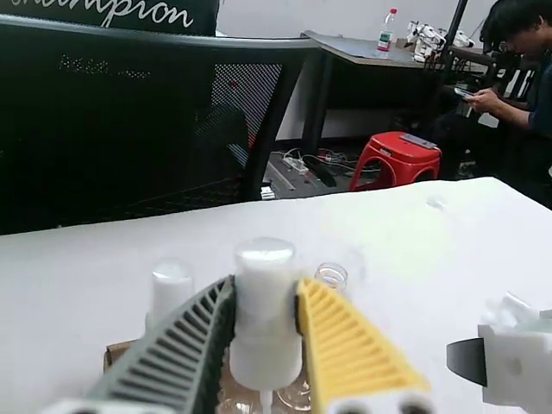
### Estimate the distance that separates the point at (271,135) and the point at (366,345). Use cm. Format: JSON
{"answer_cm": 65.0}

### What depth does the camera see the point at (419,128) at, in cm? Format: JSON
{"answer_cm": 206.7}

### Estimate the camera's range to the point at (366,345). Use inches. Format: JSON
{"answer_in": 3.8}

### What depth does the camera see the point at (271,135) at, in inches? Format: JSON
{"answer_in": 28.5}

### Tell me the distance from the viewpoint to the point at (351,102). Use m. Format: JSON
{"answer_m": 2.360}

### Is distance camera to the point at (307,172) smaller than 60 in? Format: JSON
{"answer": false}

